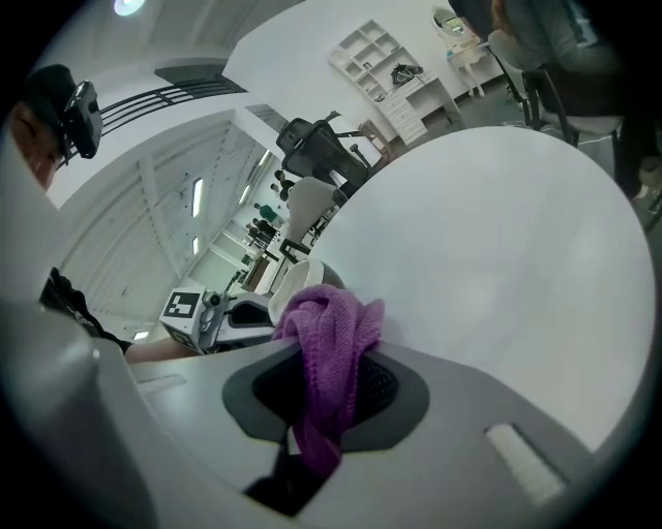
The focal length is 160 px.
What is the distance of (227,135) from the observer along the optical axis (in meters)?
2.246

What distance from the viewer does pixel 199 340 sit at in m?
0.183

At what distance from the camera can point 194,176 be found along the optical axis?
2.241m

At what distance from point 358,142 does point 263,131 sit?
1479mm

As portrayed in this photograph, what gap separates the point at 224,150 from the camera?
8.451ft

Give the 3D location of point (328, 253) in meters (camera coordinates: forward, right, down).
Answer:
(0.305, -0.007, -0.009)

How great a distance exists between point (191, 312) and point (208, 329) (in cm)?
3.6

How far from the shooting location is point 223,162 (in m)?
2.922

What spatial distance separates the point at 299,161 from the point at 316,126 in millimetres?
310

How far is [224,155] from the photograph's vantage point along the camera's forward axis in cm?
272.6

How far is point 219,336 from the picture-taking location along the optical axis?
0.627 feet

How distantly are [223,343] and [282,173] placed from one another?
12.489 feet

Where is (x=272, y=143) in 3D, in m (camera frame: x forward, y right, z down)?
(1.977, -0.899, -1.750)

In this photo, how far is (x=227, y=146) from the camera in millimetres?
2525

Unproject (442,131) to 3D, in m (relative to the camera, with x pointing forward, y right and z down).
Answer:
(1.406, 1.393, -1.605)

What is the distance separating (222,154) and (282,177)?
1.463m

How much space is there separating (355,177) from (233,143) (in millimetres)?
3292

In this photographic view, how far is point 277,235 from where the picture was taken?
4.650 m
